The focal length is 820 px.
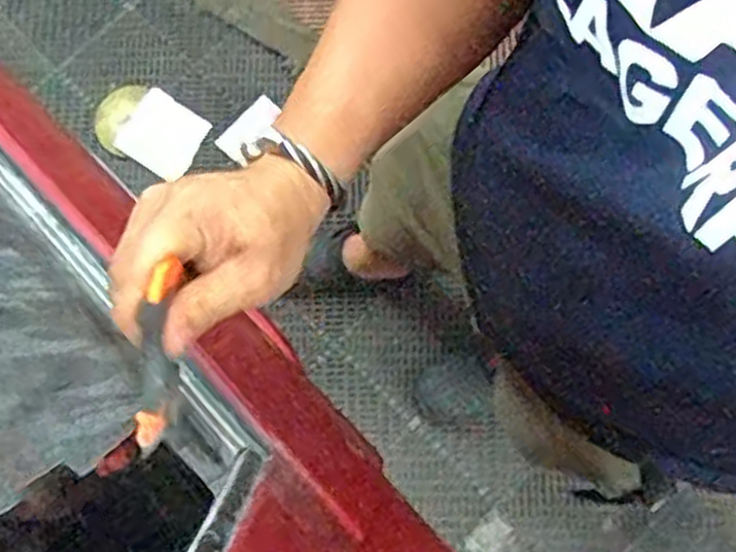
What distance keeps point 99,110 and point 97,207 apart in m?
0.225

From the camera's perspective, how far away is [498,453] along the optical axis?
1486mm

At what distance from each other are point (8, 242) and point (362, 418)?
111.4 cm

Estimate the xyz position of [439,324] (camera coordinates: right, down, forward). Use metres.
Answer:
(0.134, 0.093, 1.559)

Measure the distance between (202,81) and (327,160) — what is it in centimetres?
134.1

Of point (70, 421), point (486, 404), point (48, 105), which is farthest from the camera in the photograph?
point (48, 105)

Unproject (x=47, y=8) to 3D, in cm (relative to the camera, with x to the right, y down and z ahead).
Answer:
(-68.0, -56.7, 171.3)

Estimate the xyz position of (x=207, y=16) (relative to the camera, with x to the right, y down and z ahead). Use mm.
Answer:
(-342, -551, 1730)

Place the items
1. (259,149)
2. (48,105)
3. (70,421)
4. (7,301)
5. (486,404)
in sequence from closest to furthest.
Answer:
(70,421), (7,301), (259,149), (486,404), (48,105)

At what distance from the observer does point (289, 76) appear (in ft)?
5.622

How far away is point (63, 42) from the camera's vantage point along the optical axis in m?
1.691

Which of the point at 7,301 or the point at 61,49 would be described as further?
the point at 61,49

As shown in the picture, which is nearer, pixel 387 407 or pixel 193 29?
pixel 387 407

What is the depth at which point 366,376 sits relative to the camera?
5.108ft

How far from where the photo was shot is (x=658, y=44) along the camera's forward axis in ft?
0.939

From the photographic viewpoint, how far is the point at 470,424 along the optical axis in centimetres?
150.0

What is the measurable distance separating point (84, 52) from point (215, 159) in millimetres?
365

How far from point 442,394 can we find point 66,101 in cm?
95.9

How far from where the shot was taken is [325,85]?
462 mm

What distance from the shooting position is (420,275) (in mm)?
1569

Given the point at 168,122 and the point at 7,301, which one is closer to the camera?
the point at 7,301

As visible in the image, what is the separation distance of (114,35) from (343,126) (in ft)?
4.681

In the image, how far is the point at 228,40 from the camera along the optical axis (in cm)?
171.9
